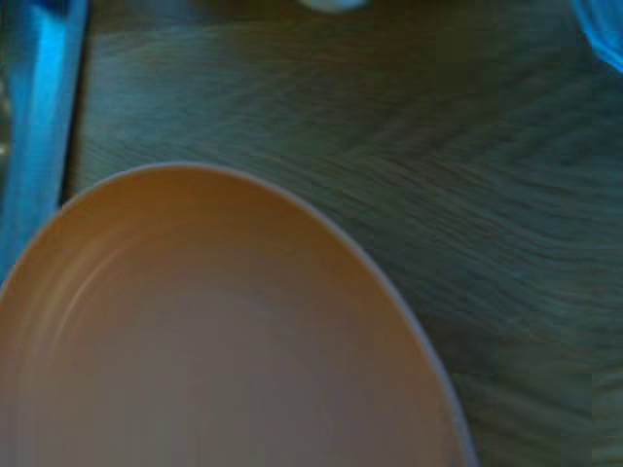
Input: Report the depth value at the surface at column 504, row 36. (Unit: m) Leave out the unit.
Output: 0.187
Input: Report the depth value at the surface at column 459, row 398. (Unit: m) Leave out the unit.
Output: 0.185
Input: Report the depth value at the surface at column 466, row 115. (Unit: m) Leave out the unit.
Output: 0.193
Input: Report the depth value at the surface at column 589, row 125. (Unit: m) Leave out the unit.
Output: 0.174
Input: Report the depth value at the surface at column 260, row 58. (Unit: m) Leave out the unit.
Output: 0.236
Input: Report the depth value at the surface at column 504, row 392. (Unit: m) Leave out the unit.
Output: 0.179
